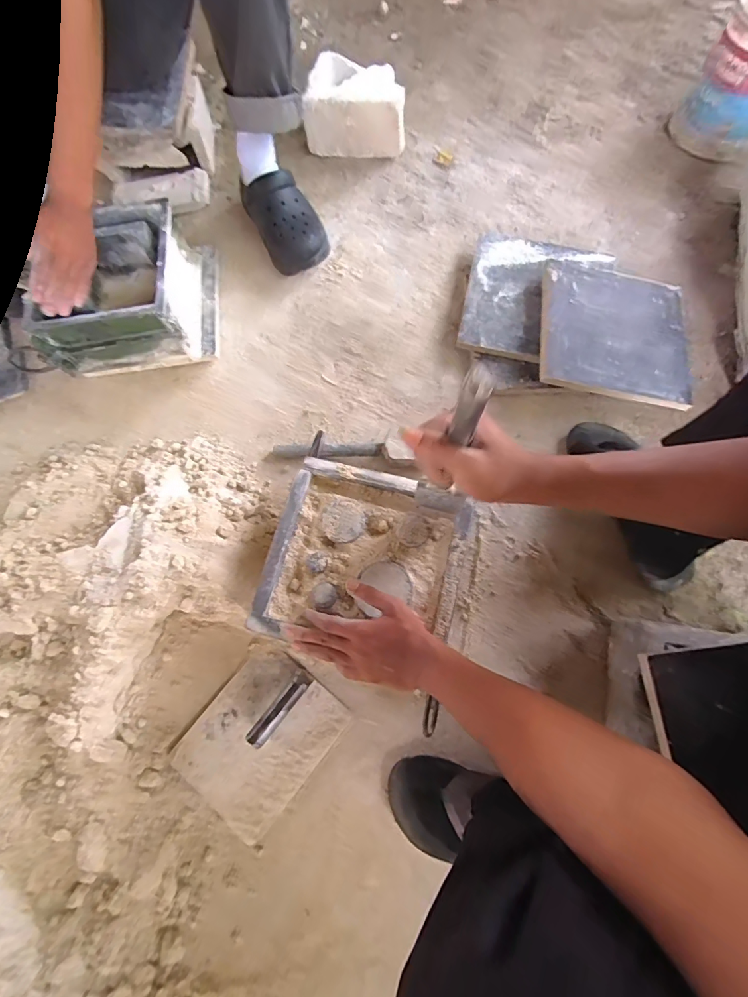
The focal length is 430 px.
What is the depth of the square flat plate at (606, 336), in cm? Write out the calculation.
Opposite edges: (539, 336), (687, 336)
Physical span ~ 25.1 cm
Span in pixels = 687 - 539 = 148 px
Depth = focal length * physical span / span in pixels = 430 * 25.1 / 148 = 72.9 cm
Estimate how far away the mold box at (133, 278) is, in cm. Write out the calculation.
Opposite edges: (23, 294), (218, 293)
Physical span ~ 33.7 cm
Span in pixels = sqrt((218 - 23)**2 + (294 - 293)**2) = 195 px
Depth = focal length * physical span / span in pixels = 430 * 33.7 / 195 = 74.3 cm
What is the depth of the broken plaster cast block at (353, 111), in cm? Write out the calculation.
Opposite edges: (335, 52), (335, 158)
Physical span ~ 22.3 cm
Span in pixels = 158 - 52 = 106 px
Depth = focal length * physical span / span in pixels = 430 * 22.3 / 106 = 90.5 cm
